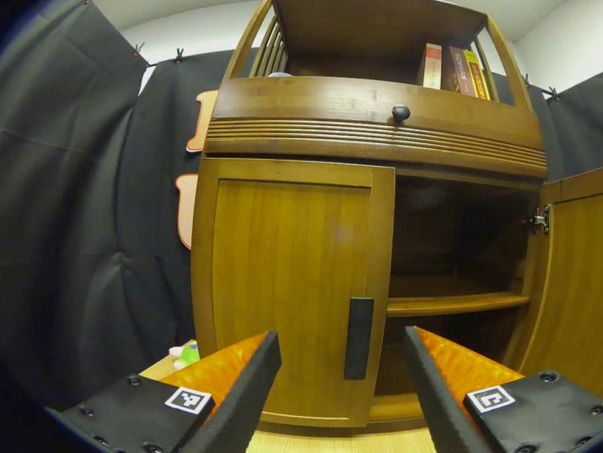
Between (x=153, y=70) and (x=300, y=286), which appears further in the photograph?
(x=153, y=70)

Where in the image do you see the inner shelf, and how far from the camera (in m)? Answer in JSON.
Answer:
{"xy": [452, 301], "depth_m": 0.370}

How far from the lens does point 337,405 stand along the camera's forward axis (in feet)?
1.129

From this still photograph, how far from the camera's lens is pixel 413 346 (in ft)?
0.404

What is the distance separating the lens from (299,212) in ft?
1.133

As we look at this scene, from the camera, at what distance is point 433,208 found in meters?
0.658

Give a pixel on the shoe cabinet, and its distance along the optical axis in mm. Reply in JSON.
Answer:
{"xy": [374, 135], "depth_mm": 339}

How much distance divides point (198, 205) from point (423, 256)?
23.09 inches

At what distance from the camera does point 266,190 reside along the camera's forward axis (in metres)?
0.348

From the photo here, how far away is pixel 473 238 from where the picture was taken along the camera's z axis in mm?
558

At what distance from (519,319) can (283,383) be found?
1.399 feet

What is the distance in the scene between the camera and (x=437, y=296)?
1.356ft

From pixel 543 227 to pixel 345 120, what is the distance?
14.71 inches

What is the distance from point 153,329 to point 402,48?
1.410m

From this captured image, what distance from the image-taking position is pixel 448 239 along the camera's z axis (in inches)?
25.89

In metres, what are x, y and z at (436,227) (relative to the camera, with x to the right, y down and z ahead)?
(0.369, 0.006, 0.661)

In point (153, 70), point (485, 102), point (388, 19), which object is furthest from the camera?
point (153, 70)

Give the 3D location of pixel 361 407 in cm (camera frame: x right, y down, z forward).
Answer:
(8.5, 34.8, 34.1)

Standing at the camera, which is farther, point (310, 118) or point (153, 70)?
point (153, 70)
